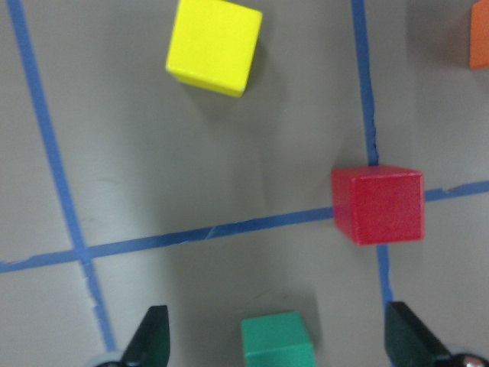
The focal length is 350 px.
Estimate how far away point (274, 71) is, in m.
0.265
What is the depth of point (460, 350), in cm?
31.3
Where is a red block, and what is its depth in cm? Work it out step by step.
Pixel: (377, 200)
Edge pixels: (333, 207), (423, 202)
Span in pixels = √((423 - 333)² + (207 - 202)²) = 90 px
True span ≈ 6.4 cm
Distance from the camera = focal length · true span / span in pixels = 350 · 6.4 / 90 = 24.9 cm
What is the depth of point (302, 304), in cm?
29.8
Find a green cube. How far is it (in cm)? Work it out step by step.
Pixel: (276, 339)
Edge pixels: (243, 345), (309, 338)
Span in pixels = √((309 - 243)² + (345 - 338)²) = 66 px
True span ≈ 5.0 cm
Distance from the camera = focal length · true span / span in pixels = 350 · 5.0 / 66 = 26.5 cm
